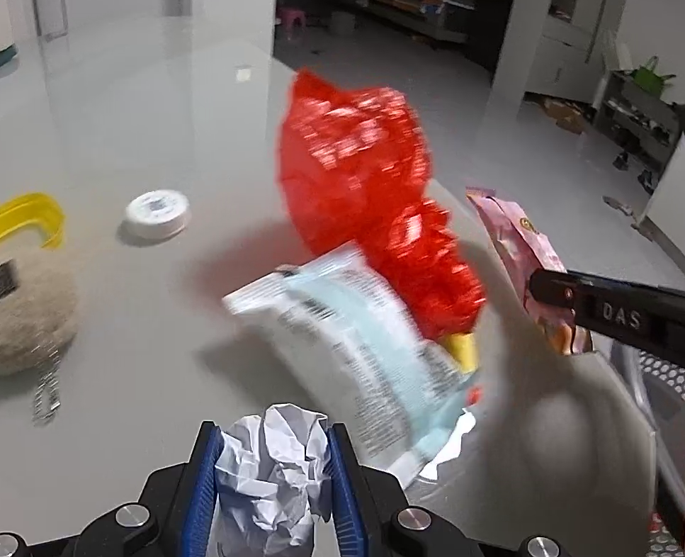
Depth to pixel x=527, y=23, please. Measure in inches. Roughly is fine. Approximately 111 inches.
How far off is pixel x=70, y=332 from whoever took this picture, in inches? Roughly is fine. Around 7 inches.
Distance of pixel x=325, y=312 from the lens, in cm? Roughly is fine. I'd estimate 18 centimetres.
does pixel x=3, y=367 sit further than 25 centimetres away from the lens No.
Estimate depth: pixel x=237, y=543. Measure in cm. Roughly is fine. The camera is 9 centimetres from pixel x=237, y=543.
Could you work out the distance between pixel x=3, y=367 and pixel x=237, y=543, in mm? About 146 millimetres apart.
